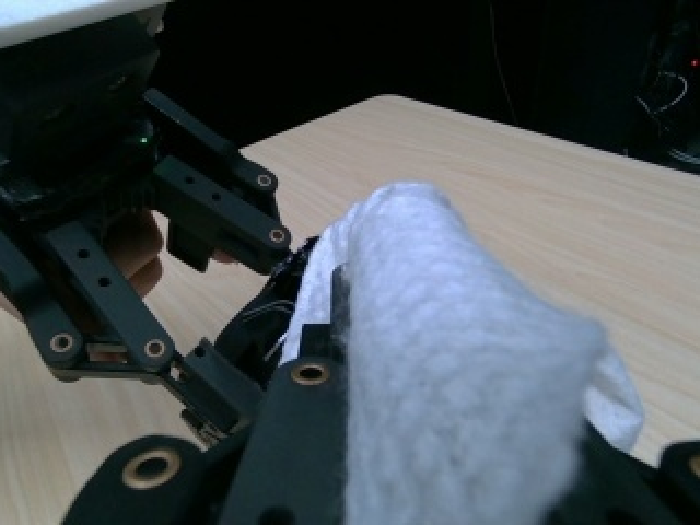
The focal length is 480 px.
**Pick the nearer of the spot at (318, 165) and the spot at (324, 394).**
spot at (324, 394)

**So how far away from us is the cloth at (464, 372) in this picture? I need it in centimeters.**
6.5

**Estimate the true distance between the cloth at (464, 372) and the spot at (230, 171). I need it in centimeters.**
12.0

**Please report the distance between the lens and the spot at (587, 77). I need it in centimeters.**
138.9

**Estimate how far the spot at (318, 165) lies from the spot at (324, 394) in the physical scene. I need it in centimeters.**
44.2

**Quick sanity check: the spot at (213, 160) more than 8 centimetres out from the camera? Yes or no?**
Yes

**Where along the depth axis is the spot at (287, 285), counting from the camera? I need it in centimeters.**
14.9

